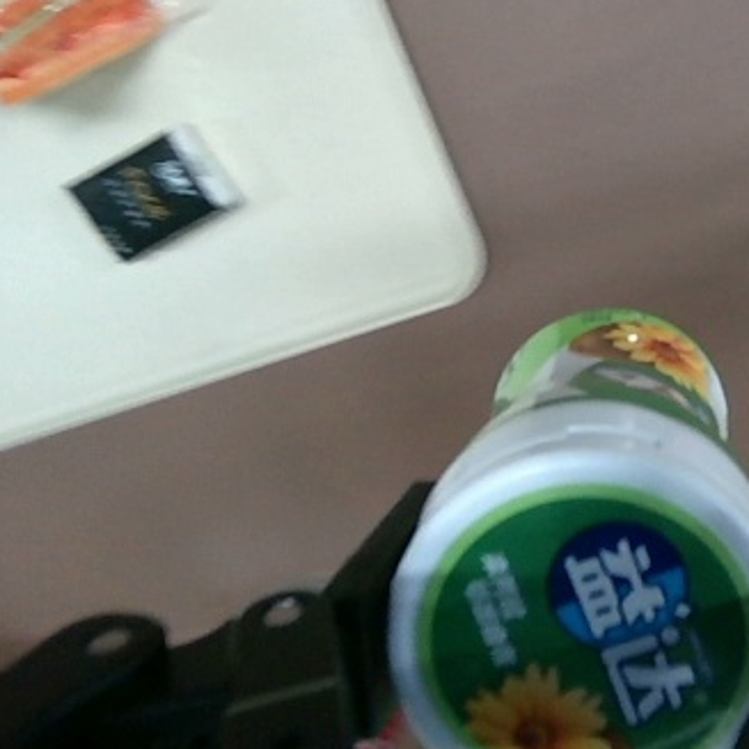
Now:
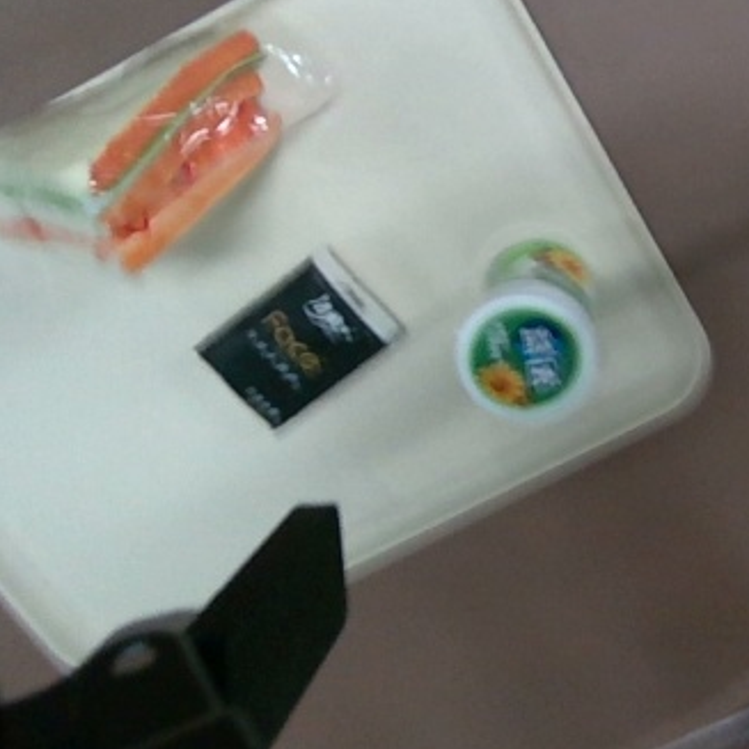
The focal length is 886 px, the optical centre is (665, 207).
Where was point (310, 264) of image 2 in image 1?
[164, 134]
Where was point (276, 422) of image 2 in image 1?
[125, 257]
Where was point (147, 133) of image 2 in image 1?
[35, 3]
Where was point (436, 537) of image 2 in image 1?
[247, 377]
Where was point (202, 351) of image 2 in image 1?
[70, 188]
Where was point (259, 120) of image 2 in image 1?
[141, 11]
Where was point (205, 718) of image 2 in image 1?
on the gripper
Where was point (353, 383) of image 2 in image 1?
[190, 235]
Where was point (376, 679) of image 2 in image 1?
[185, 488]
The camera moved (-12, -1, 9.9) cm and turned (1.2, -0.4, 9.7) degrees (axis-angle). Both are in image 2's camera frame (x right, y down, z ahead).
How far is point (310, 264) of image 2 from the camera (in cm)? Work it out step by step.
Same point in image 1: (164, 134)
Lens distortion: small
Without the rotation = (164, 134) rotated by (-1.2, 0.4, -9.7) degrees = (169, 237)
Shift in x = 169 − 310 = -141 px
Pixels from centre = 169 − 665 = -496 px
Depth = (focal length × move right − pixels from centre × move ahead) ÷ shift = (886 × (-12) − (-496) × 9.9) ÷ (-141) = (-10632 − (-4910.4)) ÷ (-141) = -5721.6 ÷ (-141) = 40.6 cm
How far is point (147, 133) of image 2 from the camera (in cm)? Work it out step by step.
Same point in image 1: (35, 3)
Lens distortion: too large to triangulate
Depth ≈ 32.7 cm
